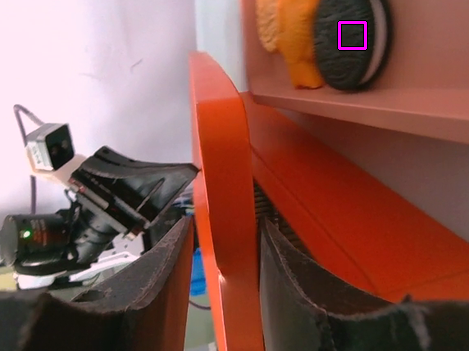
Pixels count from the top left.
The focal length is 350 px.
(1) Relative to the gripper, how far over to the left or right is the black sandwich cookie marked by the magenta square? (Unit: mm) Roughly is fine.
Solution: For the black sandwich cookie marked by the magenta square: 51 mm right.
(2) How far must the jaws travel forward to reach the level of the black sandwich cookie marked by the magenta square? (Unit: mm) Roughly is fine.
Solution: 54 mm more.
